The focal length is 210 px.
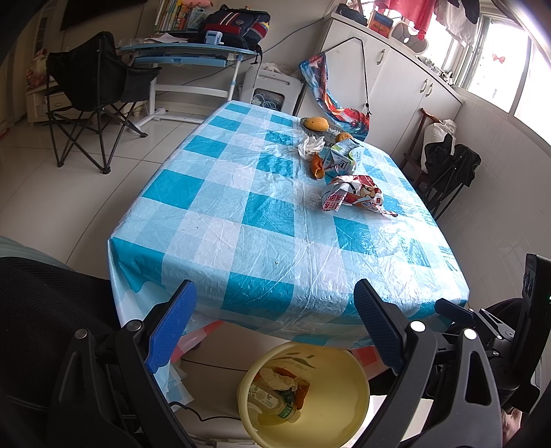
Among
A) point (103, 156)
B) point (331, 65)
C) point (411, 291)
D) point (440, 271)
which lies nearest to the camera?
point (411, 291)

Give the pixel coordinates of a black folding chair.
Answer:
(93, 97)

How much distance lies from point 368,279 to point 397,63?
1.445m

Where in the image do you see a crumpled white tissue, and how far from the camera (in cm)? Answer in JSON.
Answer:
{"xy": [310, 145], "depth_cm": 34.2}

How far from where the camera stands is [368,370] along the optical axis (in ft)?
1.105

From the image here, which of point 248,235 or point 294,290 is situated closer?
point 294,290

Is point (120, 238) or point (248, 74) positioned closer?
point (120, 238)

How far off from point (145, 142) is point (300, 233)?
1185mm

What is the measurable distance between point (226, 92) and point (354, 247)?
1.306 metres

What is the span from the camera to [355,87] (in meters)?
1.044

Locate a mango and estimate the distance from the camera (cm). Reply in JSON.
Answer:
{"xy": [315, 123], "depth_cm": 45.3}

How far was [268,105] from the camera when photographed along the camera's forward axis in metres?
1.192

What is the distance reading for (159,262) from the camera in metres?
0.148

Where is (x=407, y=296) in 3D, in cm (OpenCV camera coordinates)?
(14.7, 8.0, 19.0)

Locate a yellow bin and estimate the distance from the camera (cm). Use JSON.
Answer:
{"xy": [344, 389], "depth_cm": 30.1}

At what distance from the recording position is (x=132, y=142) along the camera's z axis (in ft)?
3.163

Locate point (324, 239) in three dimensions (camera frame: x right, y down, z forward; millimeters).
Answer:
(53, 17, 221)

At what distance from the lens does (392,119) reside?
45.96 inches

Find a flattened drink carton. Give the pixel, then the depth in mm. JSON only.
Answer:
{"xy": [341, 160], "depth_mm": 307}

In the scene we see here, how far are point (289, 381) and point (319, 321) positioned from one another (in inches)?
13.62

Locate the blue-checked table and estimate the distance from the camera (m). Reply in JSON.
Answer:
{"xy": [241, 224], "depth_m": 0.202}

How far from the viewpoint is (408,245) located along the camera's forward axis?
260 mm

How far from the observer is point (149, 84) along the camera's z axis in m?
0.734
